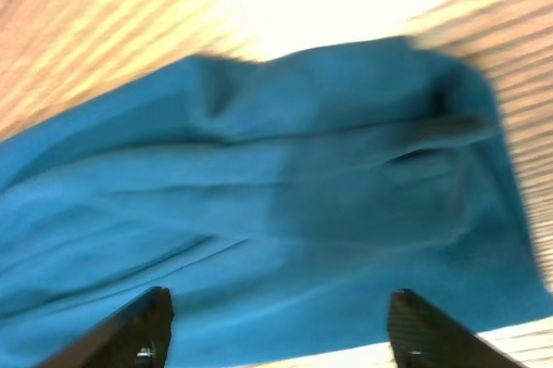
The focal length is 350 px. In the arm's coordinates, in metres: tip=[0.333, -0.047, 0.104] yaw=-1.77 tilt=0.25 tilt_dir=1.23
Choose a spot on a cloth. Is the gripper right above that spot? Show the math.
Cloth: pixel (286, 186)
Spot straight below the gripper: (325, 178)
Error right in the image ≈ -0.020 m
Error up in the image ≈ -0.005 m
Image right, in the arm's axes = (cos(yaw), sin(yaw)) = (cos(-1.77), sin(-1.77)) = (-0.198, -0.980)
Image up, in the arm's axes = (-sin(yaw), cos(yaw)) = (0.980, -0.198)
Move = error right * image right + error up * image up = -0.020 * (-0.198, -0.980) + (-0.005) * (0.980, -0.198) = (-0.001, 0.021) m
Goal = tip + move = (0.333, -0.047) + (-0.001, 0.021) = (0.332, -0.026) m
Distance to move = sqrt((-0.001)^2 + 0.021^2) = 0.021 m
Lined up (within 0.02 m)? 0.021 >= 0.02, so no
